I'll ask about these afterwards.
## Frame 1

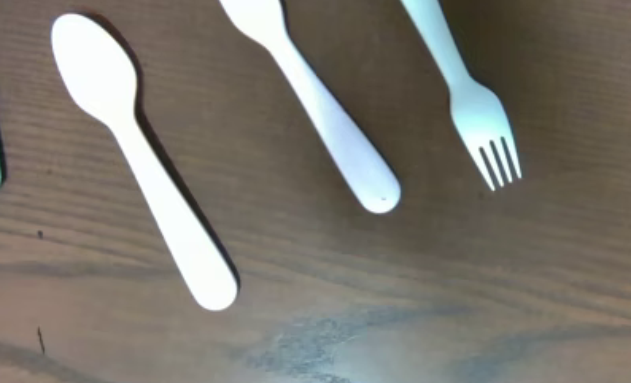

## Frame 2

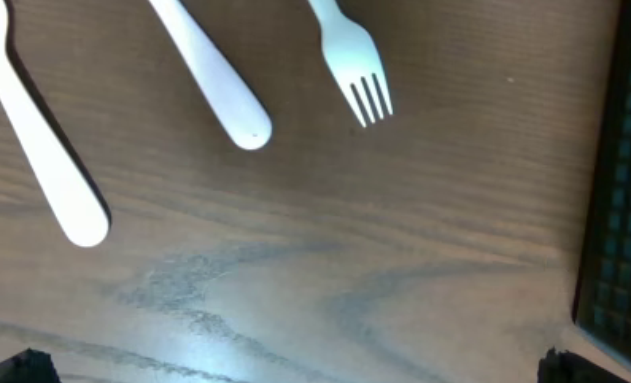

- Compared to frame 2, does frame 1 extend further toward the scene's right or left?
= left
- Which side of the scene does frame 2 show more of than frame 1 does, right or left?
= right
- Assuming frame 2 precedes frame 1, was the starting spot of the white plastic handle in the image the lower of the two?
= no
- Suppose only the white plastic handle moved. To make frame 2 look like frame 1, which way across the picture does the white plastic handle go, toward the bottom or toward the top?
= toward the bottom
